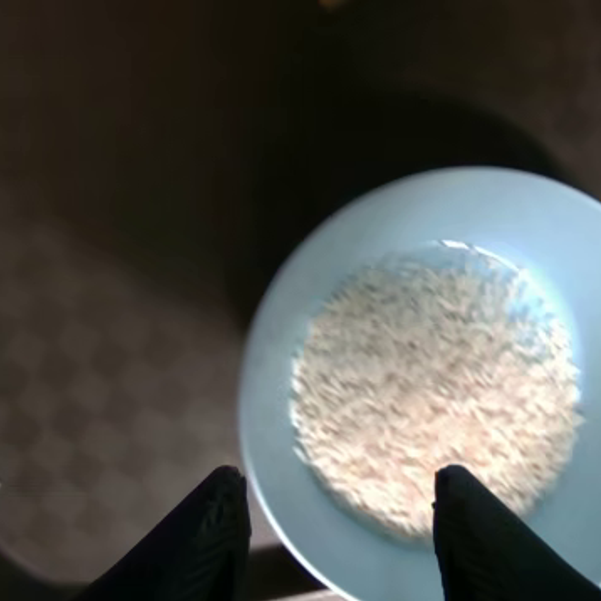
Q1. Camera frame question: should the TCP go up or down to point at the brown tray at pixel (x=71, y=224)?
A1. up

Q2. How much does the wrist need to advance for the fingertips to be even with the brown tray?
A2. 10.0cm

Q3. Figure out whether the brown tray lies left or right of the hand.
A3. left

